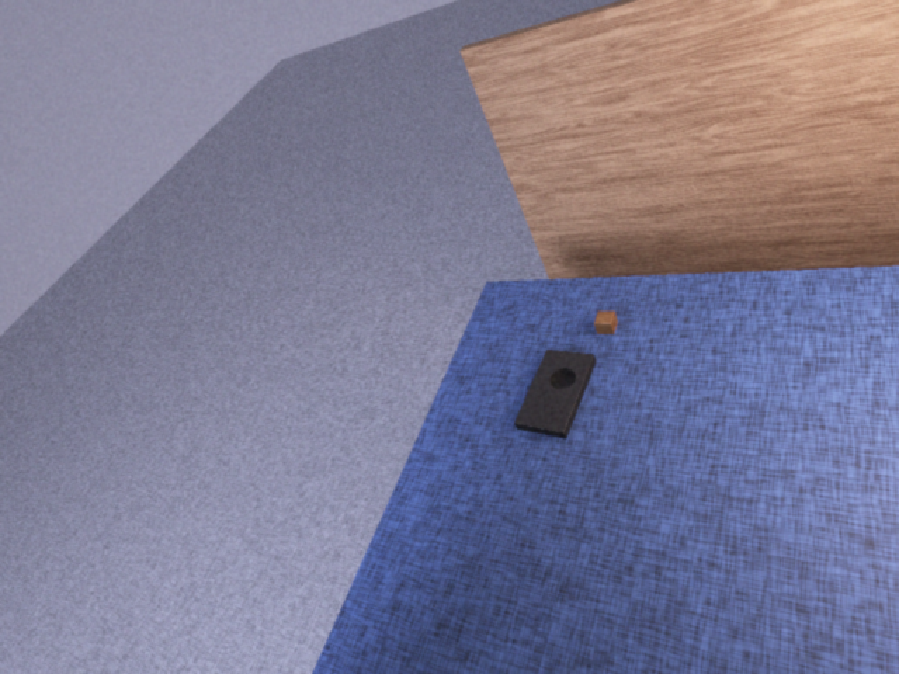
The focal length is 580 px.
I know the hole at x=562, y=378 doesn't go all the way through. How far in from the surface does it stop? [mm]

15

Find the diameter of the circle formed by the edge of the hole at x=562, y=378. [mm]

40

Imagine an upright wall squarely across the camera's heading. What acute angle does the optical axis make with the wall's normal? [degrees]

41

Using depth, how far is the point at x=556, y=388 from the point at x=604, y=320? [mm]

132

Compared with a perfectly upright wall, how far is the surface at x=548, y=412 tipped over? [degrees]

90

